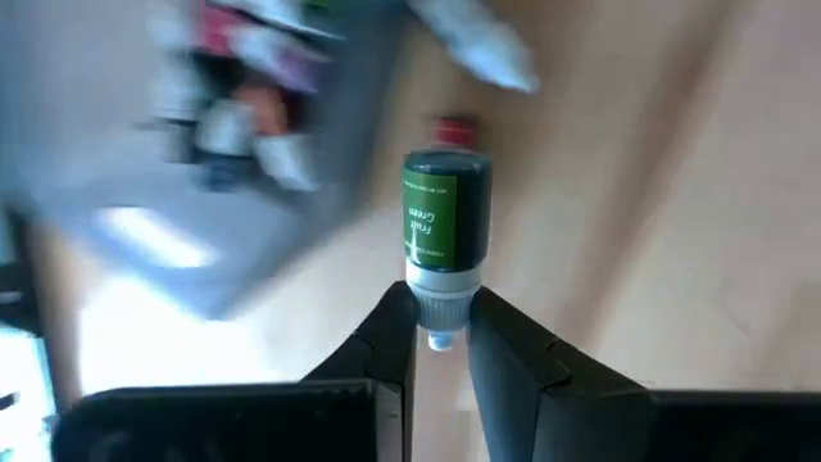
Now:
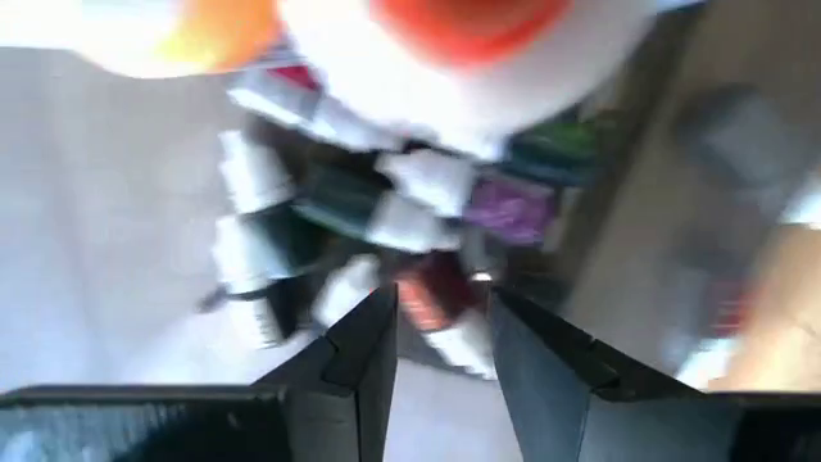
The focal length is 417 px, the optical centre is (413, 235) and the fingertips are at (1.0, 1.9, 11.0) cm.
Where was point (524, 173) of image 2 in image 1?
[310, 46]
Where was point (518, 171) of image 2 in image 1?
[308, 45]
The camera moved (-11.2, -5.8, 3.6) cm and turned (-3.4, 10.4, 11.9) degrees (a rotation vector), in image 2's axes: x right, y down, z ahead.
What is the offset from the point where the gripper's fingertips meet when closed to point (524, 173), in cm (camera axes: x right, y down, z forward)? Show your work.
Same point in image 1: (310, 46)
Lens distortion: small
Corrected for the turn = (310, 46) rotated by (3.4, -10.4, -11.9) degrees = (176, 36)
Parallax in x = 176 - 524 = -348 px
Pixels from centre = 176 - 413 = -237 px
Depth = (focal length * move right - pixels from centre * move ahead) / parallax = (417 * (-11.2) - (-237) * 3.6) / (-348) = (-4670.4 - (-853.2)) / (-348) = -3817.2 / (-348) = 11.0 cm
Right of the camera = (x - centre x) * depth / focal length = (524 - 413) * 11.0 / 417 = 2.9 cm
Down from the camera = (y - centre y) * depth / focal length = (173 - 235) * 11.0 / 417 = -1.6 cm
Offset = (right, down, depth) - fingertips = (2.9, -1.6, 11.0) - (1.0, 1.9, 11.0) = (1.9, -3.5, 0.0) cm
Is that point where the fingertips would close? no
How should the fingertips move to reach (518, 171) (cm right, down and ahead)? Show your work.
Same point in image 1: (308, 45)
Lens distortion: small
Corrected for the turn = (308, 45) rotated by (3.4, -10.4, -11.9) degrees = (174, 36)
Parallax in x = 174 - 518 = -344 px
Pixels from centre = 174 - 413 = -239 px
Depth = (focal length * move right - pixels from centre * move ahead) / parallax = (417 * (-11.2) - (-239) * 3.6) / (-344) = (-4670.4 - (-860.4)) / (-344) = -3810 / (-344) = 11.1 cm
Right of the camera = (x - centre x) * depth / focal length = (518 - 413) * 11.1 / 417 = 2.8 cm
Down from the camera = (y - centre y) * depth / focal length = (171 - 235) * 11.1 / 417 = -1.7 cm
Offset = (right, down, depth) - fingertips = (2.8, -1.7, 11.1) - (1.0, 1.9, 11.0) = (1.8, -3.6, 0.1) cm
Is that point where the fingertips would close? no
